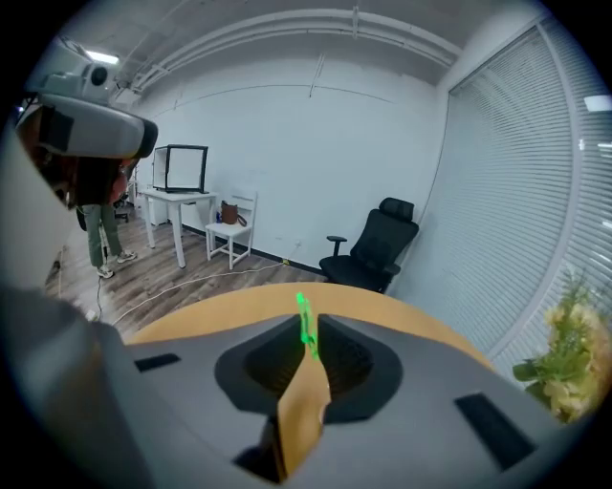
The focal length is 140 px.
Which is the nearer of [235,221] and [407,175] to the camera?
[407,175]

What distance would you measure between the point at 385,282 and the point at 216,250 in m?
1.948

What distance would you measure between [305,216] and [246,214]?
780mm

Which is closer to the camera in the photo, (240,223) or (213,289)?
(213,289)

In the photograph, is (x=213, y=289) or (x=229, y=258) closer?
(x=213, y=289)

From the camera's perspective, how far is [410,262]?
120.3cm

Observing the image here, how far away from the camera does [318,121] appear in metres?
1.276

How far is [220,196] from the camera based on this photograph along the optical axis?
1.784 meters

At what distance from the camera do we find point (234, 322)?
285 millimetres

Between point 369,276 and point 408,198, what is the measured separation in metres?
0.947

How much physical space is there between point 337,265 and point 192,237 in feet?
7.282

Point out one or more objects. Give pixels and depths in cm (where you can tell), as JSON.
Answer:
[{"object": "black office chair", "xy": [378, 243], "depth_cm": 137.4}, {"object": "stick", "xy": [304, 323]}]

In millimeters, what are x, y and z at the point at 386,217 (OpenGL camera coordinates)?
(792, 260, -1340)

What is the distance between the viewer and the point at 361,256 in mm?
1486

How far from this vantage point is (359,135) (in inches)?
49.14

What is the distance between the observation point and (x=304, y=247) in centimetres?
180.6

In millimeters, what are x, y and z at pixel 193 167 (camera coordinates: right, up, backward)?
(-1166, 770, -1142)

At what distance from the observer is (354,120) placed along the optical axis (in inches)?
47.38
